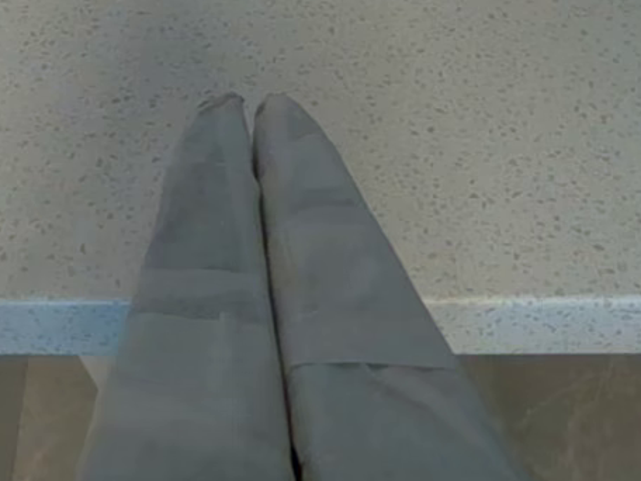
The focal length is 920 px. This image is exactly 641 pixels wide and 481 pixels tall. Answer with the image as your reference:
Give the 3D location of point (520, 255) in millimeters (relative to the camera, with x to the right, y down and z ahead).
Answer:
(78, 5, 383)

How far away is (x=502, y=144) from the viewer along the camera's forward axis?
42.2 cm

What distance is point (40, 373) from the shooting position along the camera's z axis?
115.0 centimetres

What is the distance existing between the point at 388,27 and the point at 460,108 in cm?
6.4

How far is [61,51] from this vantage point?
0.43 metres

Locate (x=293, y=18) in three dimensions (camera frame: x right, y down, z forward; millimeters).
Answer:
(-15, -113, 462)

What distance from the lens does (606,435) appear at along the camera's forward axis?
118.5cm

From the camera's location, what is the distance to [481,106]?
1.427ft

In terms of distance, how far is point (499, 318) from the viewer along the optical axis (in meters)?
0.38

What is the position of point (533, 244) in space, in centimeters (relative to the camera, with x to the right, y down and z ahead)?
(8.3, 0.1, 38.8)

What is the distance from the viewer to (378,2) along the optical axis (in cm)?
47.6

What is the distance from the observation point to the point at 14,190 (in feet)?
1.22

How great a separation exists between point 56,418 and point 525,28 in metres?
0.83

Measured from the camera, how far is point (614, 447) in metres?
1.18

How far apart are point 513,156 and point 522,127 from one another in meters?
0.02
